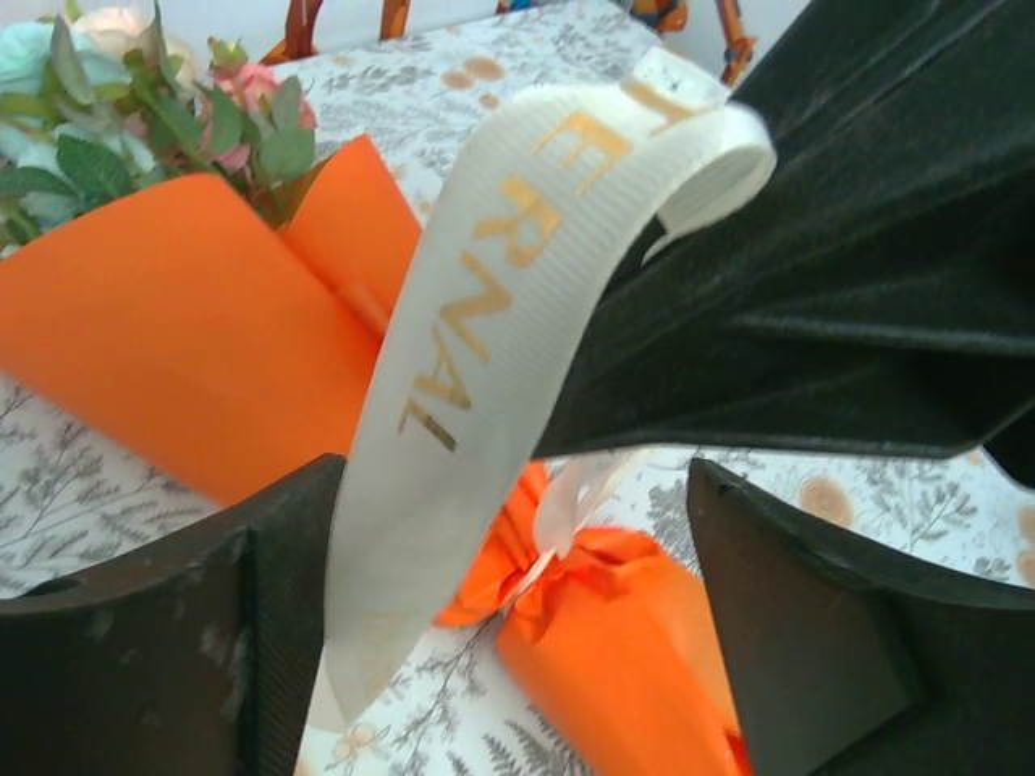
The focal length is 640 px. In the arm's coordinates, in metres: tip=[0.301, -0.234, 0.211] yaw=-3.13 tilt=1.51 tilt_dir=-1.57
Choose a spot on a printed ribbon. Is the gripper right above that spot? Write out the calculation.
Printed ribbon: at (561, 177)
Going straight down, the gripper lands at: (428, 665)
Error right in the picture ≈ -0.015 m, after correcting for the viewing angle (in raw pixels, the point is right of the landing spot)
Error up in the picture ≈ -0.018 m, after correcting for the viewing angle (in raw pixels, the point is above the landing spot)
Picture right, in the arm's axes = (cos(yaw), sin(yaw)) = (cos(-3.13), sin(-3.13)) = (-1.000, -0.012)
Picture up, in the arm's axes = (-sin(yaw), cos(yaw)) = (0.012, -1.000)
Move = error right × picture right + error up × picture up = -0.015 × (-1.000, -0.012) + (-0.018) × (0.012, -1.000) = (0.015, 0.018) m
Goal = tip + move = (0.301, -0.234) + (0.015, 0.018) = (0.316, -0.216) m
Distance to move = √(0.015² + 0.018²) = 0.023 m
Lined up (within 0.02 m)? 0.023 ≥ 0.02, so no
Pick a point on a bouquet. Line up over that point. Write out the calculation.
Bouquet: at (114, 112)
Going straight down, the gripper lands at: (428, 665)
Error right in the picture ≈ -0.206 m
Error up in the picture ≈ 0.252 m
Picture right, in the arm's axes = (cos(yaw), sin(yaw)) = (cos(-3.13), sin(-3.13)) = (-1.000, -0.012)
Picture up, in the arm's axes = (-sin(yaw), cos(yaw)) = (0.012, -1.000)
Move = error right × picture right + error up × picture up = -0.206 × (-1.000, -0.012) + 0.252 × (0.012, -1.000) = (0.209, -0.250) m
Goal = tip + move = (0.301, -0.234) + (0.209, -0.250) = (0.510, -0.484) m
Distance to move = √(0.209² + (-0.250)²) = 0.326 m
Already lined up (within 0.02 m)? 0.326 ≥ 0.02, so no
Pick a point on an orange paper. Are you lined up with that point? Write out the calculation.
Orange paper: at (608, 642)
Going straight down, the gripper lands at: (428, 665)
Error right in the picture ≈ 0.071 m
Error up in the picture ≈ 0.000 m
Picture right, in the arm's axes = (cos(yaw), sin(yaw)) = (cos(-3.13), sin(-3.13)) = (-1.000, -0.012)
Picture up, in the arm's axes = (-sin(yaw), cos(yaw)) = (0.012, -1.000)
Move = error right × picture right + error up × picture up = 0.071 × (-1.000, -0.012) + 0.000 × (0.012, -1.000) = (-0.071, -0.001) m
Goal = tip + move = (0.301, -0.234) + (-0.071, -0.001) = (0.230, -0.235) m
Distance to move = √((-0.071)² + (-0.001)²) = 0.071 m
Lined up (within 0.02 m)? 0.071 ≥ 0.02, so no
